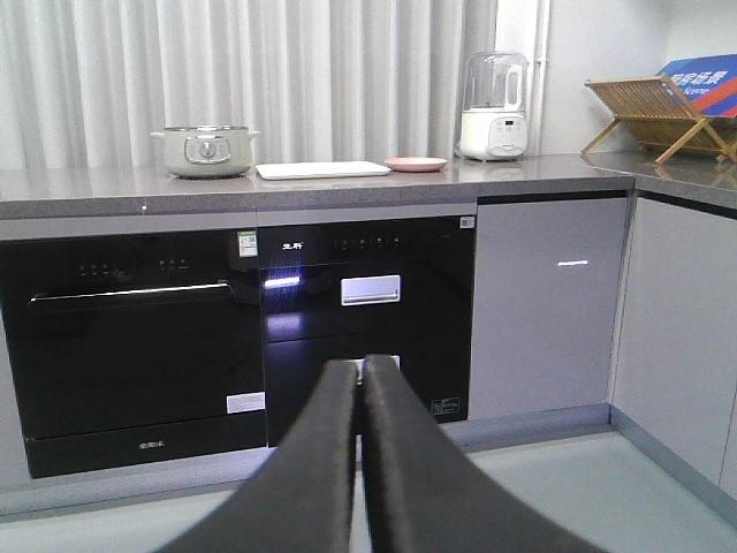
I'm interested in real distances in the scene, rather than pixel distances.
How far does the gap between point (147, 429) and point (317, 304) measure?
541 mm

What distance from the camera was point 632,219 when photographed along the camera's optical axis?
1.627 metres

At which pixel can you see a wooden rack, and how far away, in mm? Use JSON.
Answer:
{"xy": [656, 114], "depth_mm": 1925}

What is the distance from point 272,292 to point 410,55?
42.03 inches

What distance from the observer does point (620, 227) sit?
163.0 centimetres

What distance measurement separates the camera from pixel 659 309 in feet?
5.087

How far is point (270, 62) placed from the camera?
1.940 m

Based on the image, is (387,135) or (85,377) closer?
(85,377)

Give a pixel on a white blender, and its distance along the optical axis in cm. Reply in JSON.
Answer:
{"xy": [494, 106], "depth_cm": 199.4}

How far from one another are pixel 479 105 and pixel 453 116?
0.379 ft

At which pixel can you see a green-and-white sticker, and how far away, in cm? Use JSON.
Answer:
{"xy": [247, 244], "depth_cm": 141.3}

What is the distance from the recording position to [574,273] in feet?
5.378

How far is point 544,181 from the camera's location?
1539 mm

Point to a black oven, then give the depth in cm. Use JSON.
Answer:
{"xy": [138, 345], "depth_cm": 141.6}

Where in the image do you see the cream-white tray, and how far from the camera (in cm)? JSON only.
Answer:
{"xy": [323, 169], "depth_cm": 172.5}

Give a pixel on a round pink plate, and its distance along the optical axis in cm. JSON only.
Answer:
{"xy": [415, 163], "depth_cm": 180.6}

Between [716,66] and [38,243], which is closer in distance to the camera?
[38,243]

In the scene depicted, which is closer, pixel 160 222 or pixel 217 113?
pixel 160 222

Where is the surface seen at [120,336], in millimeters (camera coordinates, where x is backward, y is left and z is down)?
(-1401, 572, 207)

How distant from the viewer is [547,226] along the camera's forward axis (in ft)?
5.183

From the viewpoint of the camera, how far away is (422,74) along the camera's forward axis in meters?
2.029

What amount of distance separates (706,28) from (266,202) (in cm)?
172.7

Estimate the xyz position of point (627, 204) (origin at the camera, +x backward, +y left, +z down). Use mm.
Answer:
(-1616, -775, -137)
